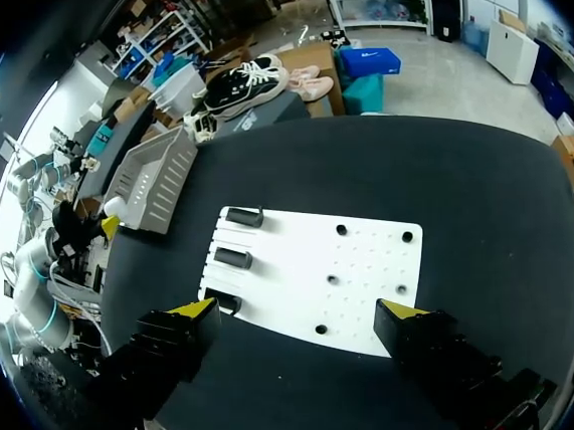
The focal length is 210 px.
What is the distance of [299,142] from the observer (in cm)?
34.9

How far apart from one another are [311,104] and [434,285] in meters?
0.748

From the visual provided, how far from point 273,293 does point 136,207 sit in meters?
0.517

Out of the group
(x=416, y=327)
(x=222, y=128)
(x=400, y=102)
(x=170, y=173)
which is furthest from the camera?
(x=400, y=102)

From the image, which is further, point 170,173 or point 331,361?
point 170,173

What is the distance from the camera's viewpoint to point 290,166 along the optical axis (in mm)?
335

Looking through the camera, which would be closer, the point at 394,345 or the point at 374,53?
the point at 394,345

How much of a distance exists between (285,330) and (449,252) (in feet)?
0.730

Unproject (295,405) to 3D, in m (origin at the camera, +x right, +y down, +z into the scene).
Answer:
(0.006, 0.248, 0.193)

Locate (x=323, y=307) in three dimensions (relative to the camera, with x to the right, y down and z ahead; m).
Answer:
(0.041, 0.108, 0.227)

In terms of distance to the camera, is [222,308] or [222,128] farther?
[222,128]

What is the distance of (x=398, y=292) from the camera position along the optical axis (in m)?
0.200

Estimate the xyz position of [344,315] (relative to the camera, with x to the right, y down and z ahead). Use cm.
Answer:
(6.4, 11.4, 21.4)

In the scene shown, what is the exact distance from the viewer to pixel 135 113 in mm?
1140

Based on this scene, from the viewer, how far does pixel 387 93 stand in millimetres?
1261

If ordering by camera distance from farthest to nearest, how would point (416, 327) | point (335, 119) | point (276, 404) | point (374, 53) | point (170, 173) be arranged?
point (374, 53), point (170, 173), point (335, 119), point (276, 404), point (416, 327)

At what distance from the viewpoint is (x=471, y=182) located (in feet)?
0.691

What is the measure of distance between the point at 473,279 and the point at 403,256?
0.103 metres

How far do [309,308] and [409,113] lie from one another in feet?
4.737

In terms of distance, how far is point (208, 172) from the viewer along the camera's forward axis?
0.415 meters

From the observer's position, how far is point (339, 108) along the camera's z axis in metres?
1.022

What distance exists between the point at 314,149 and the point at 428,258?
0.774 feet

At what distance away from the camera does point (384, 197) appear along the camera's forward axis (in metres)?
0.256
